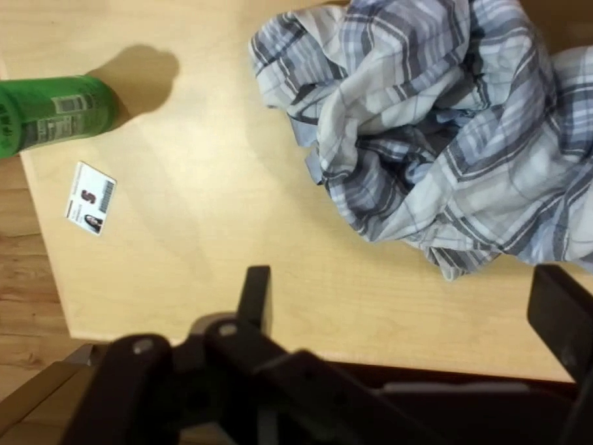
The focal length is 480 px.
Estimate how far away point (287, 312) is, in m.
0.596
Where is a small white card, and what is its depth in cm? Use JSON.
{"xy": [90, 197], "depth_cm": 61.0}
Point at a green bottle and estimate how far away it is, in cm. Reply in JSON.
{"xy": [44, 110], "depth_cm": 44.8}
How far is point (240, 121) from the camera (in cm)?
52.8
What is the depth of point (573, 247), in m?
0.325
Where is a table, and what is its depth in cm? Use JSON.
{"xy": [180, 261], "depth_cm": 61.0}
